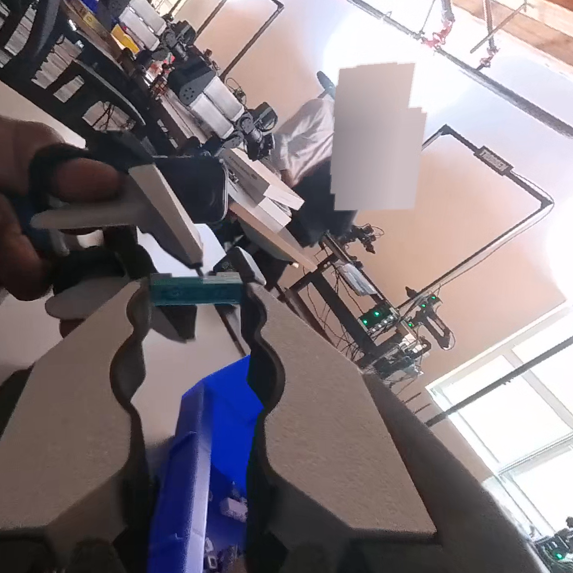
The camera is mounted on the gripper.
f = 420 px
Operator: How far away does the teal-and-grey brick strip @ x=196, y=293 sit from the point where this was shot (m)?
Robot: 0.140
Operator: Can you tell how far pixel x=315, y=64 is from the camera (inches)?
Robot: 197.7
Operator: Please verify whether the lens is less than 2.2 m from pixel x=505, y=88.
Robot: nope
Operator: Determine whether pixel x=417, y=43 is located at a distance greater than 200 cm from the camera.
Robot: yep
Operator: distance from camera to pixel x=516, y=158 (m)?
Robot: 4.029
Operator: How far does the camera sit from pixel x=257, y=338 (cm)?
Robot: 10.7
